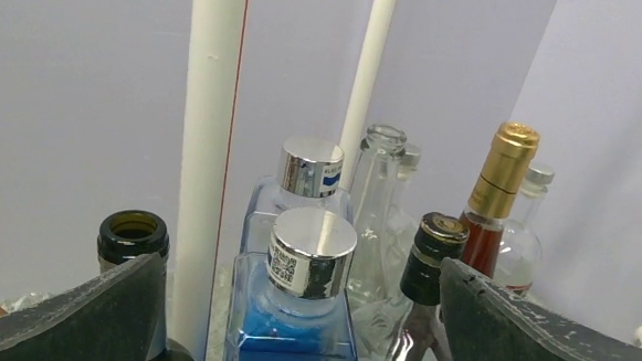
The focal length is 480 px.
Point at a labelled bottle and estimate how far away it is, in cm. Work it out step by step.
Location: (515, 141)
Opposite edges: (473, 189), (513, 202)
Apparent size = √((513 − 473)² + (202 − 189)²) = 42 px
Real size ≈ 2.8 cm
Distance from the camera = focal length × real size ÷ apparent size = 480 × 2.8 ÷ 42 = 32.0 cm
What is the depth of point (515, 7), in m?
0.668
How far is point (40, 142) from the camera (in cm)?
46.8
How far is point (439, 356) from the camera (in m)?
0.308
